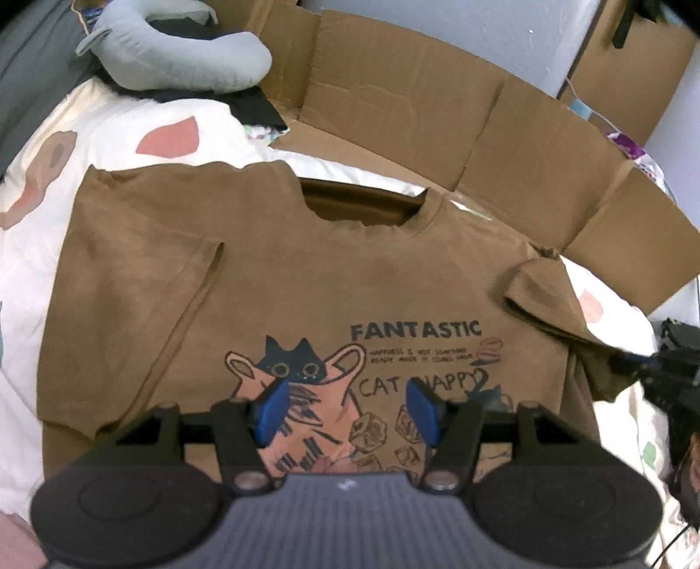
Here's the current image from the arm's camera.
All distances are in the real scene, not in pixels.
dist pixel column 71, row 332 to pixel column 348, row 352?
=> approximately 19.9 centimetres
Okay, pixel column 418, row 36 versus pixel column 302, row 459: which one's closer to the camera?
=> pixel column 302, row 459
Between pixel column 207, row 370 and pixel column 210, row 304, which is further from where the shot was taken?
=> pixel column 210, row 304
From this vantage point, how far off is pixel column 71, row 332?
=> approximately 15.6 centimetres
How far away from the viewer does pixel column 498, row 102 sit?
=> approximately 35.1 centimetres
